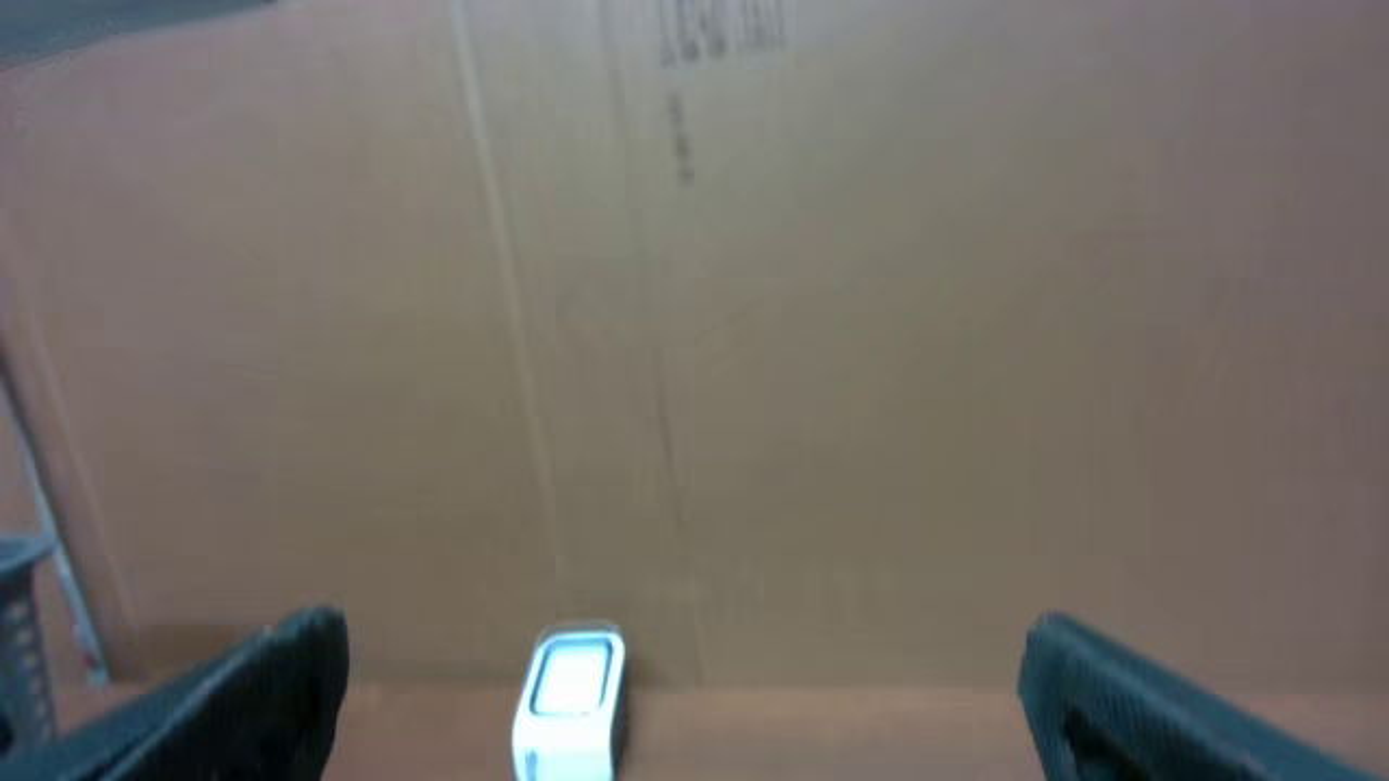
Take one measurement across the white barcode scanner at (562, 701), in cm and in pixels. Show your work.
Real size ≈ 9.9 cm
Endpoints: (519, 701), (623, 701)
Size in pixels = 623 − 519 = 104 px
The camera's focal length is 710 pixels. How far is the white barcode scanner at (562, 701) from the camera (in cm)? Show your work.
Distance from the camera = focal length × real size / size in pixels = 710 × 9.9 / 104 = 67.6 cm
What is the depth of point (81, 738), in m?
0.062
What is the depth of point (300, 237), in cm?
74.0
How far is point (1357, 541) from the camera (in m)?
0.586
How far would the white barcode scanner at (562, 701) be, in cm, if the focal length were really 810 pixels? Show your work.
Distance from the camera = focal length × real size / size in pixels = 810 × 9.9 / 104 = 77.1 cm
